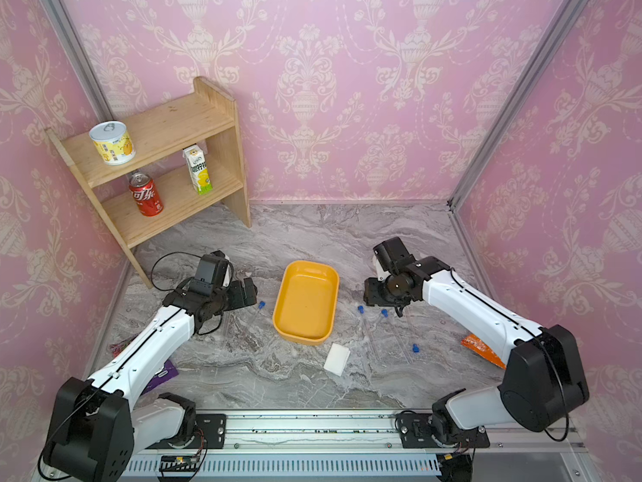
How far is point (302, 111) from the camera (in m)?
0.977
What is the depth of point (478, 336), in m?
0.511
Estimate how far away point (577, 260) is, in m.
0.754
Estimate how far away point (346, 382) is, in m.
0.825
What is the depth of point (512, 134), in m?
0.963
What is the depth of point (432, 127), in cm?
101.5
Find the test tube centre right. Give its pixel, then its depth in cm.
(360, 309), 94.8 cm
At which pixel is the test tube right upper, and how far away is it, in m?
(384, 312), 0.947 m
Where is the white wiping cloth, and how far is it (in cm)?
(338, 356), 86.3 cm
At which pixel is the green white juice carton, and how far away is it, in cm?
(194, 156), 86.5 cm
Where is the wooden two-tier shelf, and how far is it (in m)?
(143, 171), 1.156 m
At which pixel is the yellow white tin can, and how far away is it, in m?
(112, 140), 0.675 m
